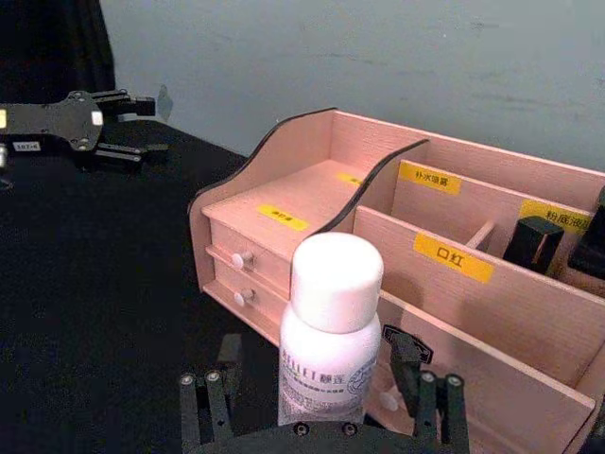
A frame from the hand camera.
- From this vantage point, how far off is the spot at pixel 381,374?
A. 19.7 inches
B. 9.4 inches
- B
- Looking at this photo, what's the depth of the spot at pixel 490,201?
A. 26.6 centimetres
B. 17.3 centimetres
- A
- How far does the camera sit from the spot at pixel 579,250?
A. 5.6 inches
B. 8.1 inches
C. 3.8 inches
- B
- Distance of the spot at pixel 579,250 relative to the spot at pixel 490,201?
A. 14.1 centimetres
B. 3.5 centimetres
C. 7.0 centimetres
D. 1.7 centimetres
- C
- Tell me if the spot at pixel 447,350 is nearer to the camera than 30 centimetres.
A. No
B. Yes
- B
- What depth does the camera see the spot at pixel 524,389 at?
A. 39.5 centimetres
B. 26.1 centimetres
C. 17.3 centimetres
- C
